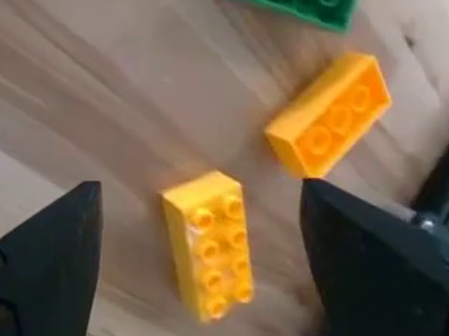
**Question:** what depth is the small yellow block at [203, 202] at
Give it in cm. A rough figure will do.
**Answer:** ~22 cm

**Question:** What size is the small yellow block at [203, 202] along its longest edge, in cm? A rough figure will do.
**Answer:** ~7 cm

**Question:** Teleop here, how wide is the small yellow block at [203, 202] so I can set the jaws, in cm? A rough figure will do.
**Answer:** ~4 cm

